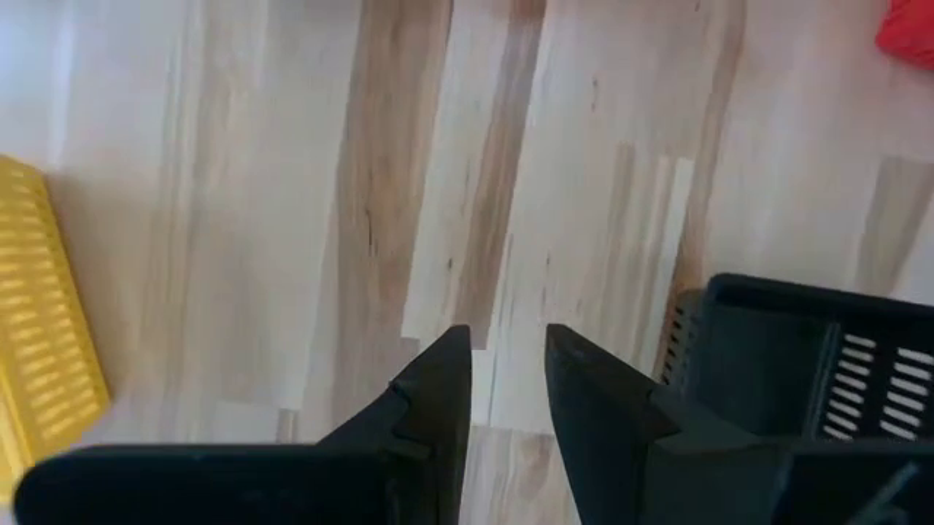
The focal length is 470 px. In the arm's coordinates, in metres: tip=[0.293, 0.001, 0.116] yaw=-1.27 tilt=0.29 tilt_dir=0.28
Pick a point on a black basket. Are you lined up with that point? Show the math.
Black basket: pixel (799, 358)
Where the gripper would land: (490, 289)
Gap right in the picture ≈ 0.160 m
Gap up in the picture ≈ -0.037 m
Picture right, in the arm's axes = (cos(yaw), sin(yaw)) = (cos(-1.27), sin(-1.27)) = (0.296, -0.955)
Picture up, in the arm's axes = (-sin(yaw), cos(yaw)) = (0.955, 0.296)
Move = gap right · picture right + gap up · picture up = 0.160 · (0.296, -0.955) + (-0.037) · (0.955, 0.296) = (0.012, -0.164) m
New position = tip + move = (0.293, 0.001) + (0.012, -0.164) = (0.305, -0.163) m
Length of the move = √(0.012² + (-0.164)²) = 0.164 m
Lined up (within 0.02 m)? 0.164 ≥ 0.02, so no
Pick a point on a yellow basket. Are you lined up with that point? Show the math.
Yellow basket: pixel (53, 391)
Where the gripper would land: (490, 289)
Gap right in the picture ≈ -0.192 m
Gap up in the picture ≈ -0.039 m
Picture right, in the arm's axes = (cos(yaw), sin(yaw)) = (cos(-1.27), sin(-1.27)) = (0.296, -0.955)
Picture up, in the arm's axes = (-sin(yaw), cos(yaw)) = (0.955, 0.296)
Move = gap right · picture right + gap up · picture up = -0.192 · (0.296, -0.955) + (-0.039) · (0.955, 0.296) = (-0.094, 0.172) m
New position = tip + move = (0.293, 0.001) + (-0.094, 0.172) = (0.199, 0.173) m
Length of the move = √((-0.094)² + 0.172²) = 0.196 m
Lined up (within 0.02 m)? 0.196 ≥ 0.02, so no
